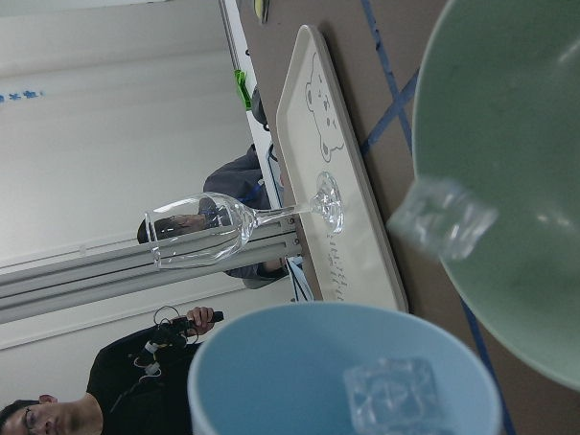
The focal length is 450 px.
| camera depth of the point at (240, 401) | 0.16 m. |
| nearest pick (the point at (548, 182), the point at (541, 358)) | The point at (541, 358). |
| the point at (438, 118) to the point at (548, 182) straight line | 0.05 m. |
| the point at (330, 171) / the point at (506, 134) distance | 0.29 m. |
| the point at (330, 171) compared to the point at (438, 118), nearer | The point at (438, 118). |
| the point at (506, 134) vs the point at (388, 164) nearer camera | The point at (506, 134). |
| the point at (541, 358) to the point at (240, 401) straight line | 0.11 m. |
